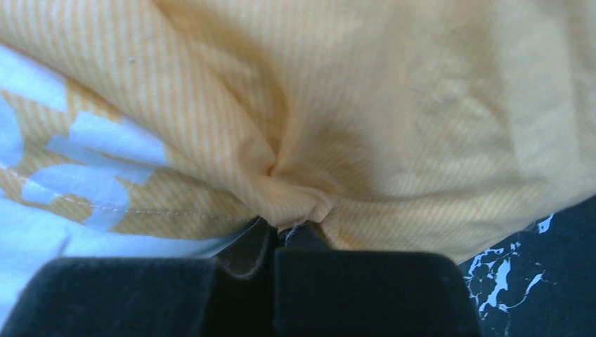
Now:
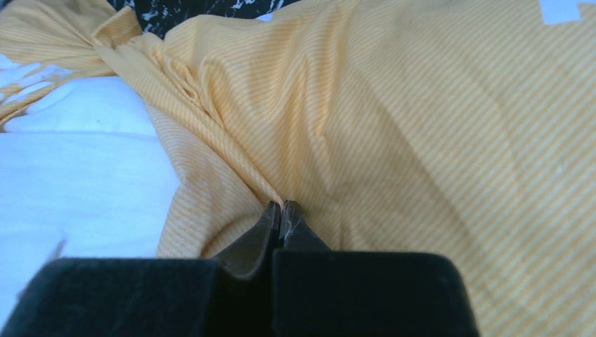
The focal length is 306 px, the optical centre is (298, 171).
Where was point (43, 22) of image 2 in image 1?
out of view
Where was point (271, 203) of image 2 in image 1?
moved
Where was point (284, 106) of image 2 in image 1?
out of view
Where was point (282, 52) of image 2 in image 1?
out of view
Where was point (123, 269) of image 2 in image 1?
on the gripper
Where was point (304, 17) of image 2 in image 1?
out of view
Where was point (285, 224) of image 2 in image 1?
on the gripper
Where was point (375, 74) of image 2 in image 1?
out of view
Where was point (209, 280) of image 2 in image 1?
on the gripper
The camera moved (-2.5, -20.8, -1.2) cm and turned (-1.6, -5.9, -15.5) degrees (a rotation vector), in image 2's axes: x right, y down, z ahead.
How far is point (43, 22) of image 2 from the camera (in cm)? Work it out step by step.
In image 1: out of view, so can't triangulate
Depth by eye ≈ 21.8 cm
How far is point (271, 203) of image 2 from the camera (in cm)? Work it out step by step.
In image 1: it moved, so can't triangulate
Depth by eye ≈ 13.6 cm
